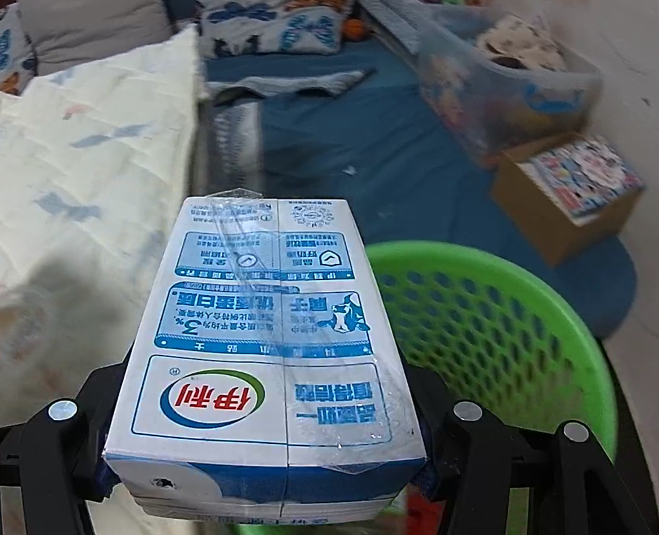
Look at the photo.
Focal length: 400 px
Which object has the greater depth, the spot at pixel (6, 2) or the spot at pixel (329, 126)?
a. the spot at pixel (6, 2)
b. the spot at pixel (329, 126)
a. the spot at pixel (6, 2)
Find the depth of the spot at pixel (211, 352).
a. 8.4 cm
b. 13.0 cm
a. 8.4 cm
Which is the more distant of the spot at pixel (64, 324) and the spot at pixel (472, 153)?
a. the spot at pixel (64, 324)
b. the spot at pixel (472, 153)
b. the spot at pixel (472, 153)
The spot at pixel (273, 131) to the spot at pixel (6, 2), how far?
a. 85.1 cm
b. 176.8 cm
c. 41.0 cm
b. 176.8 cm
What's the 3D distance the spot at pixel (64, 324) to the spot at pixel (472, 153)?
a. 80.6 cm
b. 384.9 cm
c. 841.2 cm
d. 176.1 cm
a. 80.6 cm
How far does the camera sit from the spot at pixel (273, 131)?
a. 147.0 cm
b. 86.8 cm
b. 86.8 cm
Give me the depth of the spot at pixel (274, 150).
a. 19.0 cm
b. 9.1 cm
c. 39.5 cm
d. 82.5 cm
d. 82.5 cm
